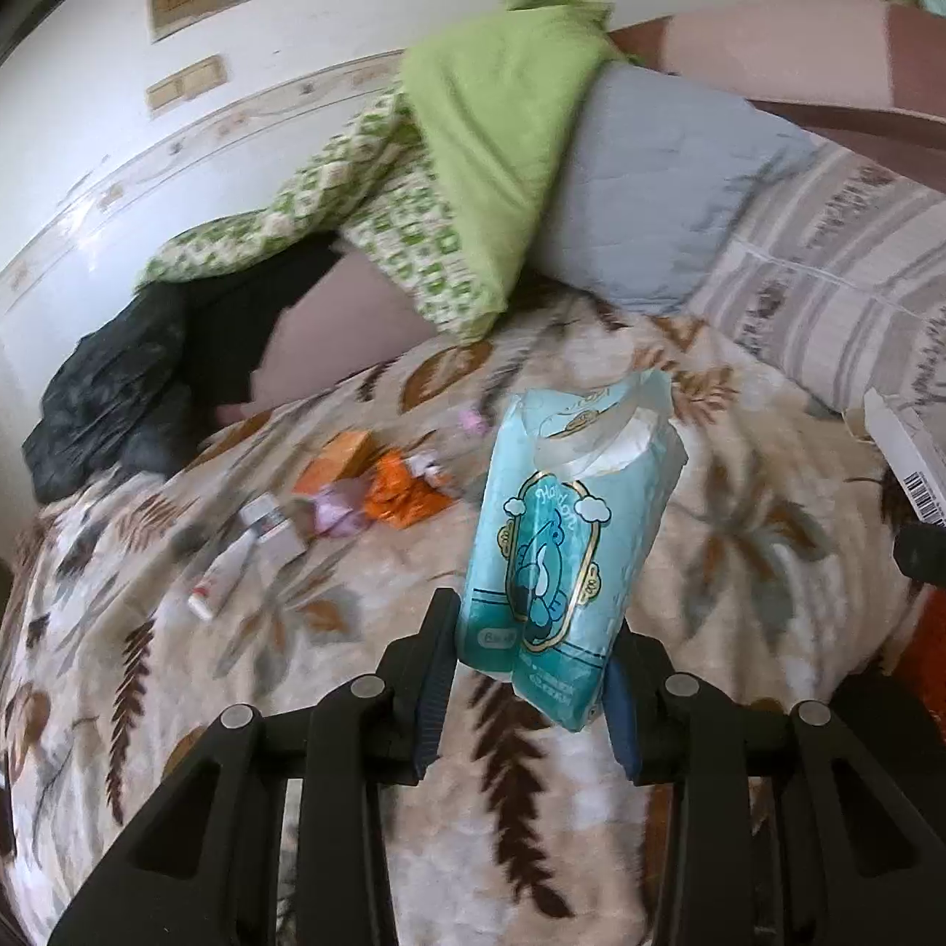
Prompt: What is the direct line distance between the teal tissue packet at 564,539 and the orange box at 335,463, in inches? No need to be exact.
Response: 15 in.

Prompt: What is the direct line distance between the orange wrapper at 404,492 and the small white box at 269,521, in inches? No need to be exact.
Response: 5 in.

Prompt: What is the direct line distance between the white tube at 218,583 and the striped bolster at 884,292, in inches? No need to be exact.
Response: 26 in.

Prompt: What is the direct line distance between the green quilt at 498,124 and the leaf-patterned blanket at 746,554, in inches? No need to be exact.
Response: 22 in.

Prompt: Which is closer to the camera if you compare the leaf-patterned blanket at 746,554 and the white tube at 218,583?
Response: The leaf-patterned blanket.

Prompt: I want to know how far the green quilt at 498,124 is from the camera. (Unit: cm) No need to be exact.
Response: 43 cm.

